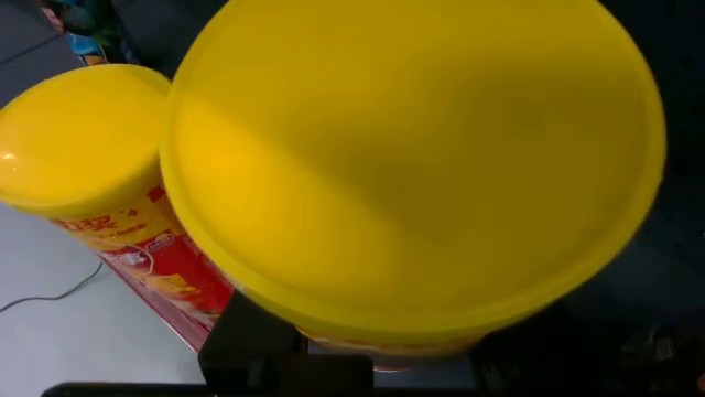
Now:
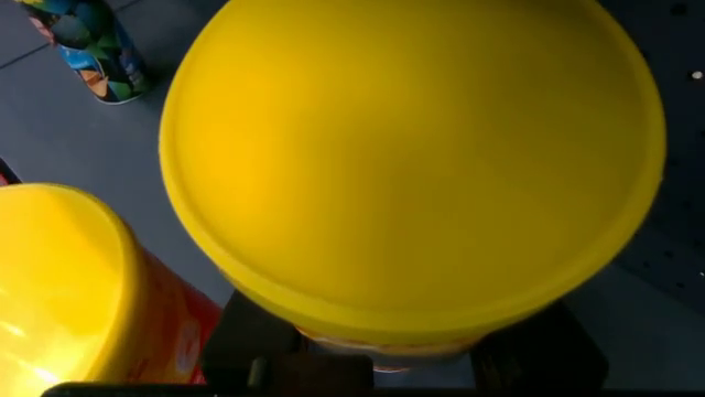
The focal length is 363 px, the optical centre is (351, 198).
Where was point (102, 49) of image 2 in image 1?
[105, 36]
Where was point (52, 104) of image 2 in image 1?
hidden
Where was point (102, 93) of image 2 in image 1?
hidden
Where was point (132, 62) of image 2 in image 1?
[130, 49]
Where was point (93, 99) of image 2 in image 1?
hidden
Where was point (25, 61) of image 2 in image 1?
[28, 55]
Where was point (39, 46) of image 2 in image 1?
[39, 43]
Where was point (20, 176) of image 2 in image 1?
hidden
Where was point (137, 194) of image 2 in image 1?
hidden
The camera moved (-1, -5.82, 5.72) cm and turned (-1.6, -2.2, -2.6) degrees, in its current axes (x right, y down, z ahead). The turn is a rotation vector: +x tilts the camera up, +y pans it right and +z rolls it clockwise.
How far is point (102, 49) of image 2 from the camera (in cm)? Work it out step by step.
Same point in image 1: (105, 36)
Lens distortion: small
With the camera's turn undone = (105, 36) rotated by (1.6, 2.2, 2.6) degrees = (129, 17)
Disparity in y = 17 - 49 = -32 px
Pixels from centre = 17 - 198 = -181 px
Depth = (focal length * move down - pixels from centre * move ahead) / disparity = (363 * (-5.82) - (-181) * 5.72) / (-32) = (-2112.66 - (-1035.32)) / (-32) = -1077.34 / (-32) = 33.7 cm
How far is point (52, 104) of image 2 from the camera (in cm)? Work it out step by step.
Same point in image 1: hidden, so can't triangulate
Estimated depth ≈ 40.4 cm
